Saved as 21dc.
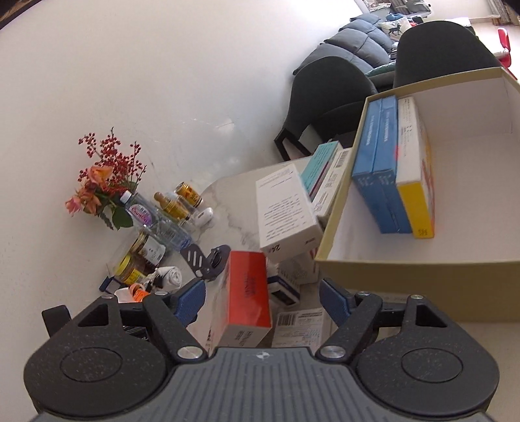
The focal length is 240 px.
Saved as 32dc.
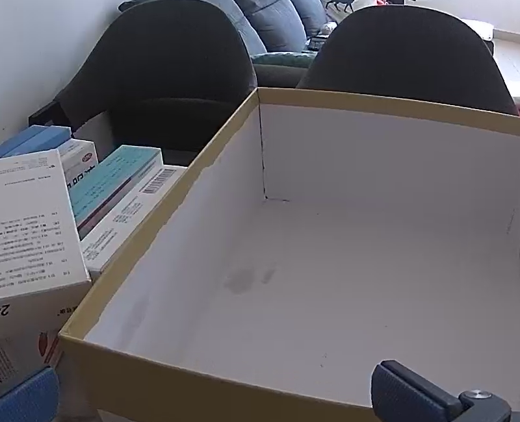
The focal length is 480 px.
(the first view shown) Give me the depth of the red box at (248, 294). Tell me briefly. Roughly 243 millimeters from the viewpoint.
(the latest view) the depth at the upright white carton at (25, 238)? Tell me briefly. About 232 millimeters.
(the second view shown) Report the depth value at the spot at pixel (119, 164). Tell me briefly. Looks like 376 millimeters.
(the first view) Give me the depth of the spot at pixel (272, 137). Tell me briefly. About 1063 millimeters from the camera.
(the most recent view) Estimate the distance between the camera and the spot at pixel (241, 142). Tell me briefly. Approximately 372 millimeters.
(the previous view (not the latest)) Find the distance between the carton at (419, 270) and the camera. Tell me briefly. Roughly 127 millimeters.
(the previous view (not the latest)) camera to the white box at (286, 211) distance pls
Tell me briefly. Close to 257 millimeters.
